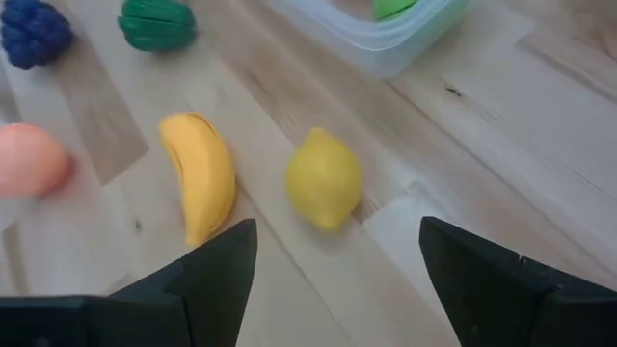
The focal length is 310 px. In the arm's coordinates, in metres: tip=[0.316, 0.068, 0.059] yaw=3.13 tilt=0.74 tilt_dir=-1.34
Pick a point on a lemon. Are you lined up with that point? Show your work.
Lemon: at (324, 178)
Spot straight below the gripper: (358, 254)
Gap right in the picture ≈ -0.012 m
Gap up in the picture ≈ 0.033 m
Picture right, in the arm's axes = (cos(yaw), sin(yaw)) = (cos(3.13), sin(3.13)) = (-1.000, 0.012)
Picture up, in the arm's axes = (-sin(yaw), cos(yaw)) = (-0.012, -1.000)
Move = gap right × picture right + gap up × picture up = -0.012 × (-1.000, 0.012) + 0.033 × (-0.012, -1.000) = (0.012, -0.033) m
Target = tip + move = (0.316, 0.068) + (0.012, -0.033) = (0.328, 0.035) m
Distance to move = √(0.012² + (-0.033)²) = 0.035 m
Lined up (within 0.02 m)? 0.035 ≥ 0.02, so no
